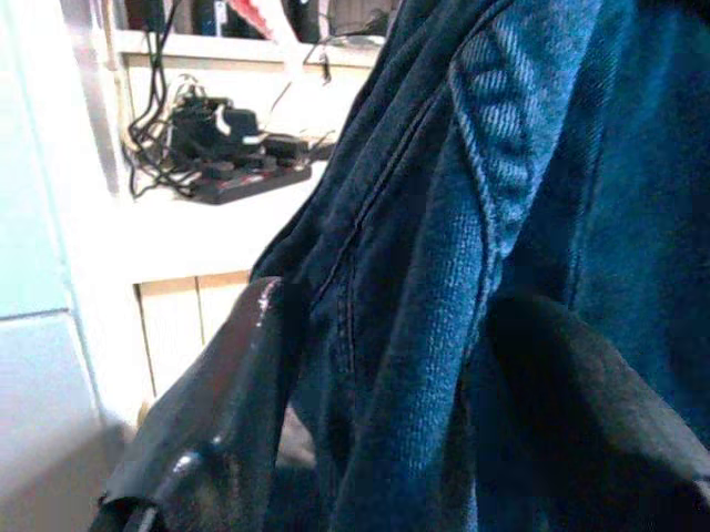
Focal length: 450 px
Give me the direct distance from the spot at pixel [260, 479] to the spot at pixel [215, 413]. (Unit: mm) Reply in plain English.
approx 14 millimetres
Length of the straight line joining the spot at pixel [575, 356] and the spot at pixel [392, 98]? (Unit: mm) Reply in plain English.
roughly 75 millimetres
Checking: how far is the spot at pixel [259, 377] from my camera right now? (Unit: mm) Reply in plain English.
The spot at pixel [259, 377] sits about 69 millimetres away.
Less than 50 millimetres from the camera: is that where the spot at pixel [392, 98] is? Reply YES or NO.
NO
